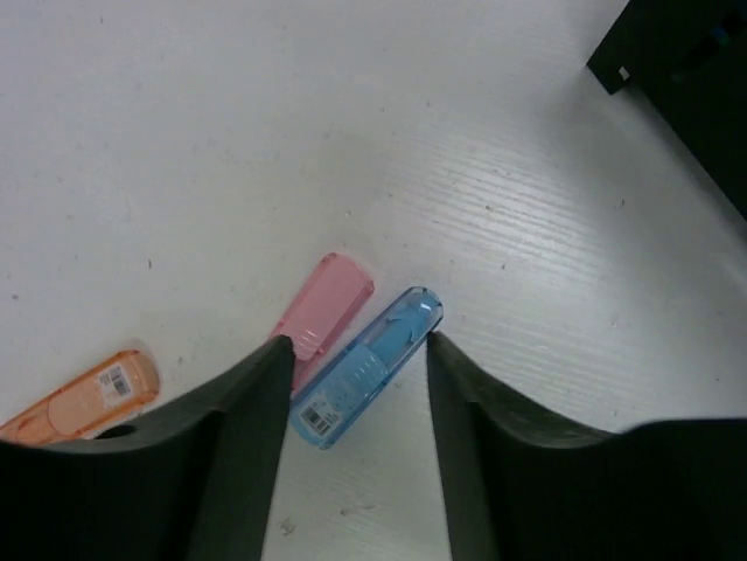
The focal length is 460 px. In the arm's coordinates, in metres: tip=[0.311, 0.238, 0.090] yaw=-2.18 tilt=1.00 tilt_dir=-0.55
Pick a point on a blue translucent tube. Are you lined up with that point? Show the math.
Blue translucent tube: at (367, 365)
Spot straight below the gripper: (375, 343)
Error right in the image ≈ -0.004 m
Error up in the image ≈ -0.009 m
Image right, in the arm's axes = (cos(yaw), sin(yaw)) = (cos(-2.18), sin(-2.18)) = (-0.572, -0.820)
Image up, in the arm's axes = (-sin(yaw), cos(yaw)) = (0.820, -0.572)
Move = error right × image right + error up × image up = -0.004 × (-0.572, -0.820) + (-0.009) × (0.820, -0.572) = (-0.005, 0.008) m
Target = tip + move = (0.311, 0.238) + (-0.005, 0.008) = (0.306, 0.246) m
Distance to move = √((-0.005)² + 0.008²) = 0.009 m
Lined up (within 0.02 m)? 0.009 < 0.02, so yes
